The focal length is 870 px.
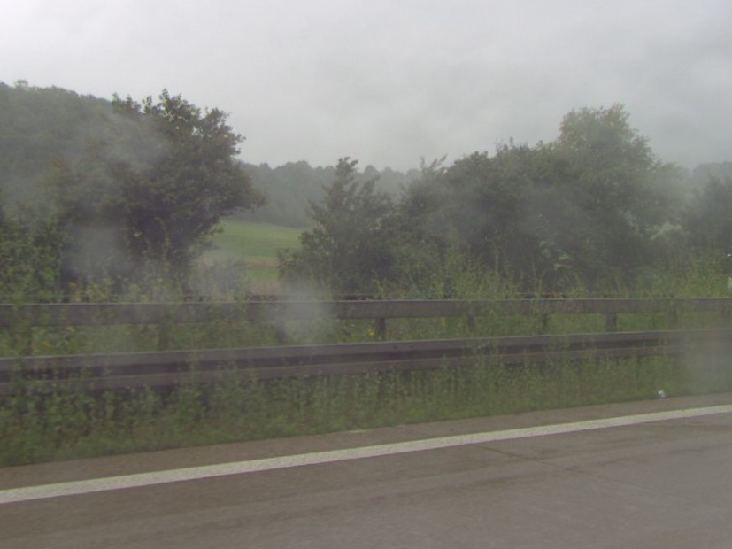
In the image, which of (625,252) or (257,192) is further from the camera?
(625,252)

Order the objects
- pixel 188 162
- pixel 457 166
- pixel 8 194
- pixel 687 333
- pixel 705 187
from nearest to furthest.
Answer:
pixel 687 333 → pixel 8 194 → pixel 188 162 → pixel 457 166 → pixel 705 187

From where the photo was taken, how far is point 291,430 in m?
8.02

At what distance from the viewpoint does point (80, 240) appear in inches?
1230

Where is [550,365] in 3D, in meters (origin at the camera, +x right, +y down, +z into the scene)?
(2.13, 1.04, 10.96)

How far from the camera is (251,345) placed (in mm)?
8187

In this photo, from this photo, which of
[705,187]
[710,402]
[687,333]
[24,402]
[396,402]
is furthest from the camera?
[705,187]

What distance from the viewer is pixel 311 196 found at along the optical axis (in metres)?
42.3

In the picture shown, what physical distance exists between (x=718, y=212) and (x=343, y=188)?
28.9 metres

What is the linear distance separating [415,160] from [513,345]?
35.7 m

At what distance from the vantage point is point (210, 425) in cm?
742

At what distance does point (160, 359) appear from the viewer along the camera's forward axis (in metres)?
7.65

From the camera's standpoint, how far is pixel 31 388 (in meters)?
7.13

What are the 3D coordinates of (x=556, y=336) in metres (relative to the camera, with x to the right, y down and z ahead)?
(2.18, 0.70, 10.84)

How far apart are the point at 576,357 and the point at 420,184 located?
116 ft

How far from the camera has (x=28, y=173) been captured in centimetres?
3305

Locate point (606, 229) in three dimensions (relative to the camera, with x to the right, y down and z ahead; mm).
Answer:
(13851, -2533, 54658)

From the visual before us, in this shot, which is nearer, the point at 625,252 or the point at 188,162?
the point at 188,162

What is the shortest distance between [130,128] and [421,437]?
2757cm

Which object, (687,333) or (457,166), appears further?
(457,166)

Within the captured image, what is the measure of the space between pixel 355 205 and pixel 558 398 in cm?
3178

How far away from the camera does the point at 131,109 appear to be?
33.4 metres

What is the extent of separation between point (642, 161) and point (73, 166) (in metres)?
38.0
